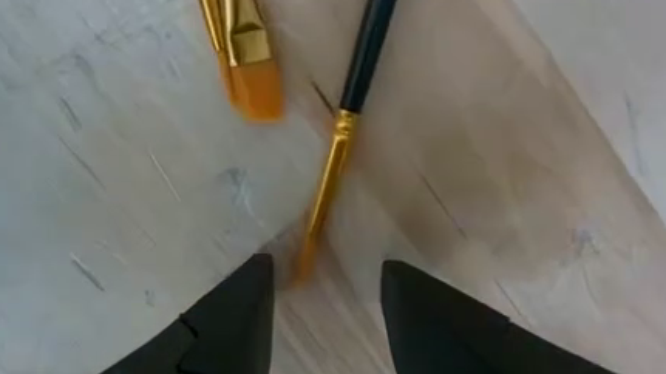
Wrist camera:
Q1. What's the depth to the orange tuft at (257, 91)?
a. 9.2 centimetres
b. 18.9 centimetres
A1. a

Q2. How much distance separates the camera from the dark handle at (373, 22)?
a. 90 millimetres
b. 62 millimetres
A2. a

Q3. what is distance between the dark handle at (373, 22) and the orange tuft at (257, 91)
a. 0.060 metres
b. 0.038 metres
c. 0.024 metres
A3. c

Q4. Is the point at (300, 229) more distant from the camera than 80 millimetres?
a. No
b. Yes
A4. b

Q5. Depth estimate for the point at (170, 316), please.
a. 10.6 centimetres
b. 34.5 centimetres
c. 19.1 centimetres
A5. a

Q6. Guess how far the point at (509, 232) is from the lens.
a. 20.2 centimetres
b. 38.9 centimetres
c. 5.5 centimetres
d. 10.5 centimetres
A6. d

